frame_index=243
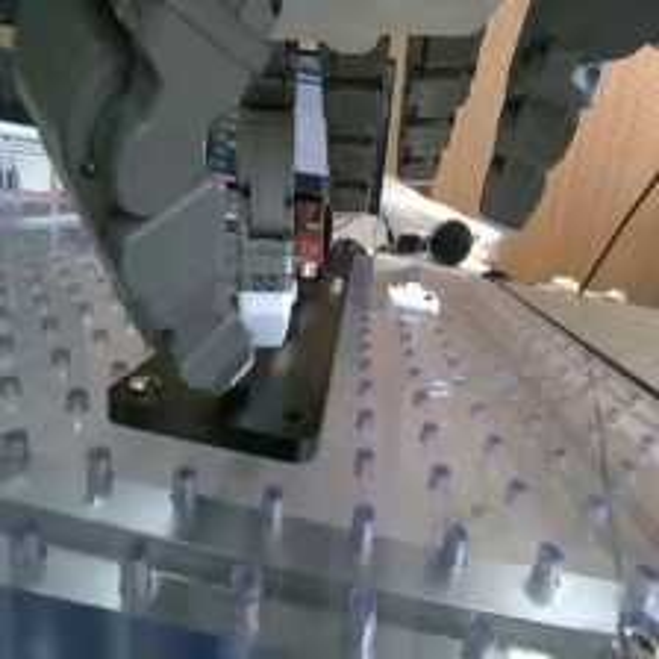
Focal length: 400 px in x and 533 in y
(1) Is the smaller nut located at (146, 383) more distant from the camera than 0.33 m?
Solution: no
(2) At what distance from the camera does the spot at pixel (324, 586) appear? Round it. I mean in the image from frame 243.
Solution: ~0.09 m
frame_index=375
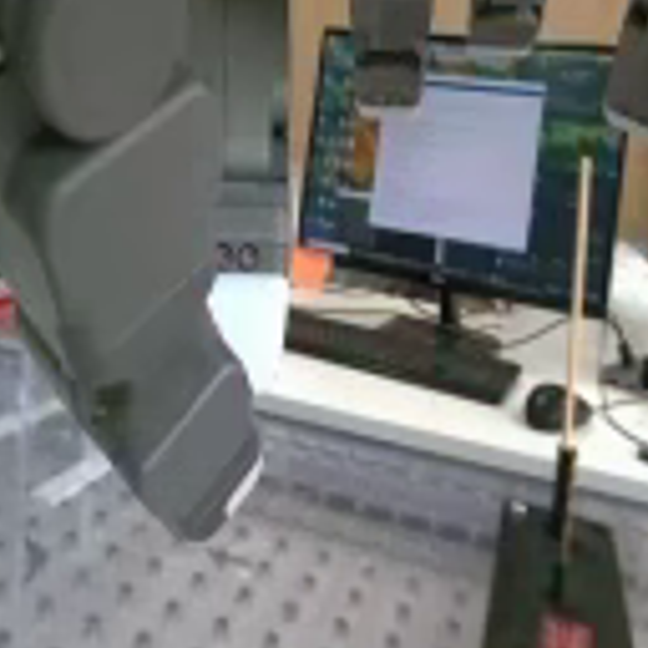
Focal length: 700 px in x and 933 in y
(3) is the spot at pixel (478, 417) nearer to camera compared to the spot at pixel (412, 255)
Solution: yes
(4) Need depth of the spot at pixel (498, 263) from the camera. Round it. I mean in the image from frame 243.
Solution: ~2.71 m
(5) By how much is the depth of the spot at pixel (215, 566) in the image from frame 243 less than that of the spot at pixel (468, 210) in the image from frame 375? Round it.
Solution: 1.06 m
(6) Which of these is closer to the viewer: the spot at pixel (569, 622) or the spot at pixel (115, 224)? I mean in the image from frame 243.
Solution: the spot at pixel (115, 224)
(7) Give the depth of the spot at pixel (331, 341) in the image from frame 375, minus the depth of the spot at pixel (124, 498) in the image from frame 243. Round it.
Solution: 0.97 m
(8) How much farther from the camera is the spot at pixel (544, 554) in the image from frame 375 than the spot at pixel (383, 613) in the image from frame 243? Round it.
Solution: 0.31 m
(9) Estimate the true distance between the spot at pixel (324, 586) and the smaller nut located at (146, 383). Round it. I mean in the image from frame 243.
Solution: ~0.08 m
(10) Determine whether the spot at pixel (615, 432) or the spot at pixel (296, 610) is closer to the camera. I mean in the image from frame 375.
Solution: the spot at pixel (296, 610)
